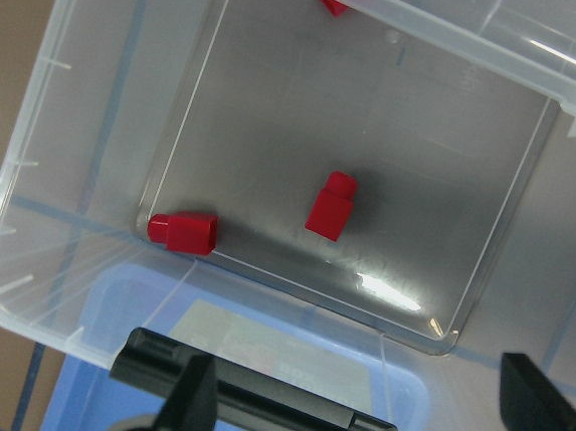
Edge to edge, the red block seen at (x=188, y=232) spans 35 millimeters.
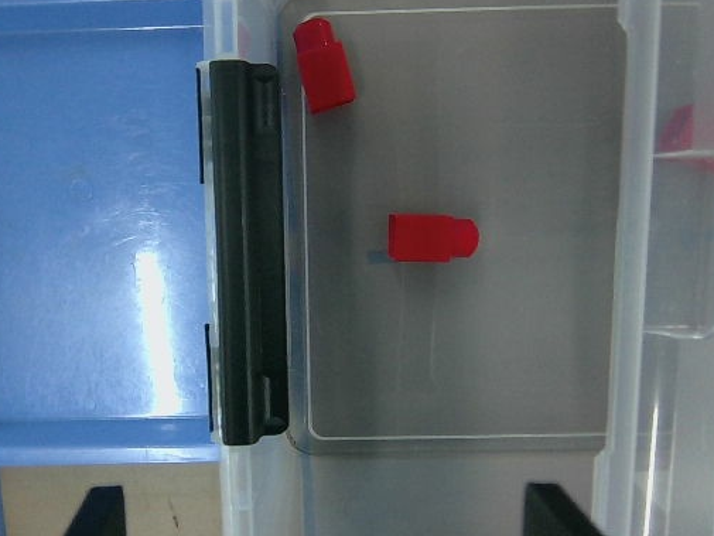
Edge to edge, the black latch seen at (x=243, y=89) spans 32 millimeters.
